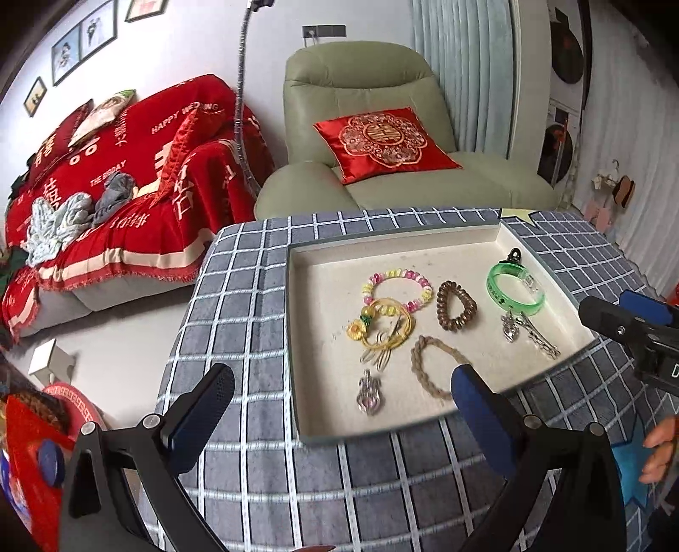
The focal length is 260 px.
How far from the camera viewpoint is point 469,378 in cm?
8.9

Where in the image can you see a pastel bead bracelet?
(397,289)

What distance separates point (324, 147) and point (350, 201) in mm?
505

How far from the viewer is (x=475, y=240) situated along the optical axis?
272 millimetres

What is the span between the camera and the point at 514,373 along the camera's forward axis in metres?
0.153

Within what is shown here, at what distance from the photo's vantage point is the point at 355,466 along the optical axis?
0.125 metres

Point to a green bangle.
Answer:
(516, 293)

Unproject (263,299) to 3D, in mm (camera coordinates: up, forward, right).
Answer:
(-8, 230, -72)

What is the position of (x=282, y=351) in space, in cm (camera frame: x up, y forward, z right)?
(-4.5, 18.9, -4.5)

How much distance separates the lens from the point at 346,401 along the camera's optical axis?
15.4cm

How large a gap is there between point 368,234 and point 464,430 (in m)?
0.199

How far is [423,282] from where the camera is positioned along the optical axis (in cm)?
22.5

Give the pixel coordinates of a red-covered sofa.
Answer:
(106, 178)

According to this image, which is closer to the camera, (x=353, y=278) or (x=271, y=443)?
(x=271, y=443)

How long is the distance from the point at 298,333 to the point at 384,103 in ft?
3.653

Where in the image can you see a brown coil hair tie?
[456, 306]

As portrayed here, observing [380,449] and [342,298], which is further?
[342,298]

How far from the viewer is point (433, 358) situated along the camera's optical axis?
0.560 ft

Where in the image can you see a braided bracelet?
(433, 365)

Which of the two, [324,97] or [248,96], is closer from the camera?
[324,97]

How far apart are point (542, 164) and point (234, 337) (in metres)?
1.927

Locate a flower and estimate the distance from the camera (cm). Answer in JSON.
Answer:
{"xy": [382, 329], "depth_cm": 19.2}

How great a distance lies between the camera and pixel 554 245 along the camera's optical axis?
269mm
